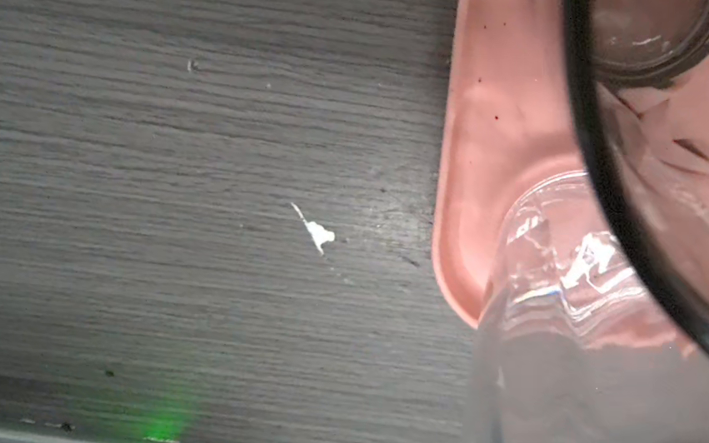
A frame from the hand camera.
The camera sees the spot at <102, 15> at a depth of 19.9cm.
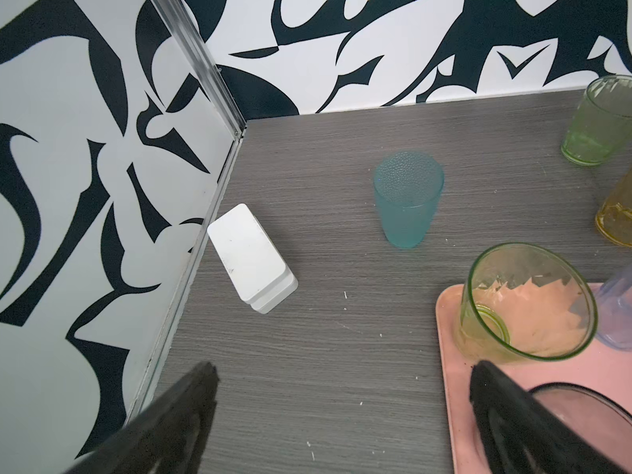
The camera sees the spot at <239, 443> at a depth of 32.1cm.
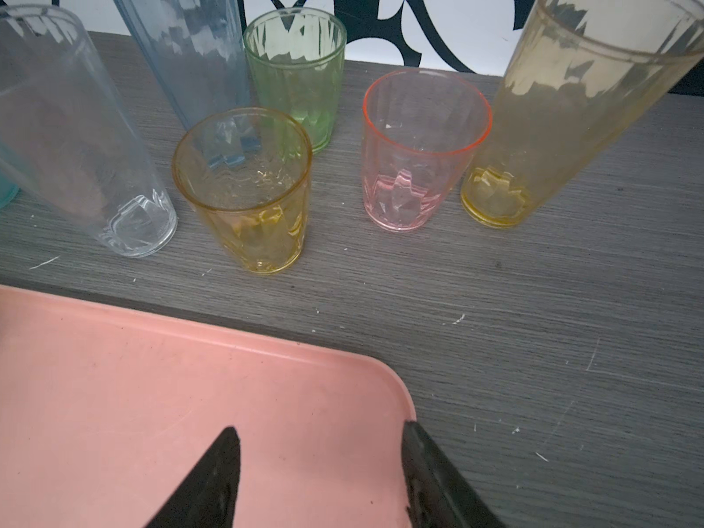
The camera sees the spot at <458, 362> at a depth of 21.7cm.
